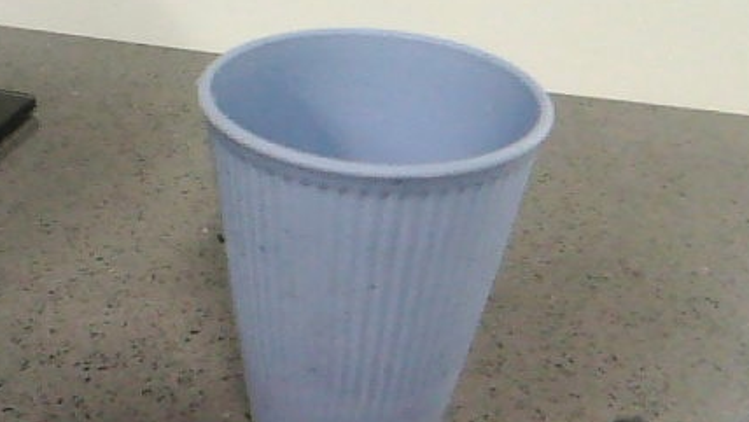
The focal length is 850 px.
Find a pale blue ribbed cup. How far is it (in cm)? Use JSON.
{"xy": [317, 121], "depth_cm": 23.6}
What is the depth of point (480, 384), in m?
0.278
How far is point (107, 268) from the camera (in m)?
0.324
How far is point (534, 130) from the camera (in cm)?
18.8
